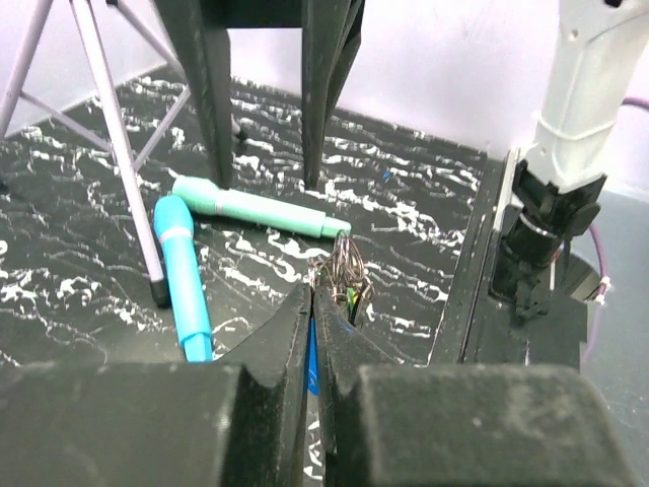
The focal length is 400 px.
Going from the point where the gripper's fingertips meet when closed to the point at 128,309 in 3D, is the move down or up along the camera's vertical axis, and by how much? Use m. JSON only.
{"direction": "down", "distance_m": 0.049}

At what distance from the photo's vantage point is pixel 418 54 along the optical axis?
0.696 m

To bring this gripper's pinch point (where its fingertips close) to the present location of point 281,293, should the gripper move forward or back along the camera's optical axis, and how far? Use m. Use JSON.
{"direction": "forward", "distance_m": 0.305}

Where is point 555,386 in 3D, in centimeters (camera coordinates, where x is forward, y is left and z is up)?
(3.3, -2.0, -1.2)

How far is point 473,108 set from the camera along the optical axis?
2.349 feet

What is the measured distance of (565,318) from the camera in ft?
1.539

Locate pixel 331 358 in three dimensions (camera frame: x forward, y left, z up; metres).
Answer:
(0.081, -0.003, -0.023)

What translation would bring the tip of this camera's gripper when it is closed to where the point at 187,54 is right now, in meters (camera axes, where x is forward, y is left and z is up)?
(-0.018, 0.041, 0.082)

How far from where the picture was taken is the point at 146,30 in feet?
1.477

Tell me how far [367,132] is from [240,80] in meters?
0.309

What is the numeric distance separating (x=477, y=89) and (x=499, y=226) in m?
0.272

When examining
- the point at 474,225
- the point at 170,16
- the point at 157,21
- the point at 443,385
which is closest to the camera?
the point at 443,385

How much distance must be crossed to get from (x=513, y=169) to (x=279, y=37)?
1.700 feet

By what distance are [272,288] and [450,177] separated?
37.8 cm

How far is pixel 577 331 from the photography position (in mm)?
457

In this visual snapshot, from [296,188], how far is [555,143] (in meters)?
0.338

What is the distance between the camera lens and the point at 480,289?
0.492 meters

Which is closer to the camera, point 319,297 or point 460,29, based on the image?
point 319,297

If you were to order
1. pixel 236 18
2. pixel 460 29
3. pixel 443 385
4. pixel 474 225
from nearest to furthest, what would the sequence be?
pixel 443 385 < pixel 236 18 < pixel 474 225 < pixel 460 29

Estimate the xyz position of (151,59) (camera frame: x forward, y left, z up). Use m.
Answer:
(0.838, 0.352, 0.399)

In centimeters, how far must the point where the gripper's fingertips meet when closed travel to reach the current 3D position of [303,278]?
32.5

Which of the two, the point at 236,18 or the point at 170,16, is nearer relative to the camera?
the point at 170,16

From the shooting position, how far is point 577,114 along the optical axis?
351mm

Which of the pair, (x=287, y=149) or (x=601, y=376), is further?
(x=287, y=149)

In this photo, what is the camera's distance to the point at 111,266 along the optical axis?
458 mm

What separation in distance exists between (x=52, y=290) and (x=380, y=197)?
0.439 m

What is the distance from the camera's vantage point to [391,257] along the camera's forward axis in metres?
0.514
